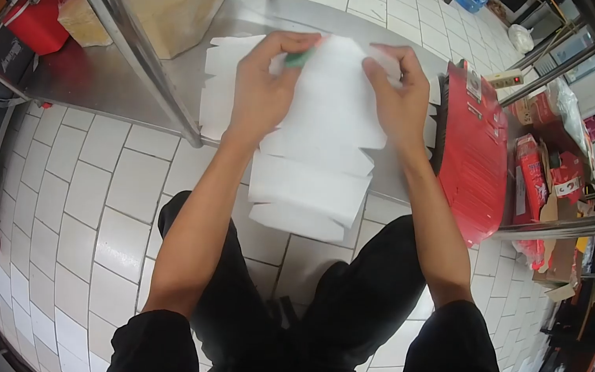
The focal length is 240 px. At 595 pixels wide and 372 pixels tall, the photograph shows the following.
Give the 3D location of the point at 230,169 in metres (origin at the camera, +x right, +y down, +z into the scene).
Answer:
(-0.073, -0.018, 0.256)

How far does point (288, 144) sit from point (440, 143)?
52.0 cm

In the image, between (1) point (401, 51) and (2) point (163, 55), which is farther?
(2) point (163, 55)

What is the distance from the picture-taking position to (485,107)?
0.543 meters

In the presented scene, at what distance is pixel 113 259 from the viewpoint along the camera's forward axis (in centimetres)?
58.6

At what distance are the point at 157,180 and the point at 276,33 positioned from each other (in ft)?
1.993

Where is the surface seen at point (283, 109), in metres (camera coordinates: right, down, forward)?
(-0.014, -0.081, 0.249)

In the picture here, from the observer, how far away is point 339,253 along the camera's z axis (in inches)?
27.44

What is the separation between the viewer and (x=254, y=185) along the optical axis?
15.13 inches

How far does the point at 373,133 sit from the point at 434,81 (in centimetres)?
57.5

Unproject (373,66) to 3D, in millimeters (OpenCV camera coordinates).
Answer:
(92, -141, 251)

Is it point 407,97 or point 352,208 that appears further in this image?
point 352,208

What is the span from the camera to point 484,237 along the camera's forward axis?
510 mm

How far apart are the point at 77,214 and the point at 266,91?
33.11 inches

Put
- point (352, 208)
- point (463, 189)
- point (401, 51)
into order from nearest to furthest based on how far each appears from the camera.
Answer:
point (401, 51)
point (352, 208)
point (463, 189)

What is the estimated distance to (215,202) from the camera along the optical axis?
0.255m

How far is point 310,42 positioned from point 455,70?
1.974 ft

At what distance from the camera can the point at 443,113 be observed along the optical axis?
2.059ft

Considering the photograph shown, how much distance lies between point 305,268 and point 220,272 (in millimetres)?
360

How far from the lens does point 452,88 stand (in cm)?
53.4

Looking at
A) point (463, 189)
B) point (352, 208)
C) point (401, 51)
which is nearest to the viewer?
point (401, 51)

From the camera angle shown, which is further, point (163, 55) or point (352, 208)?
point (163, 55)

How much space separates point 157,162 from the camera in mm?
652
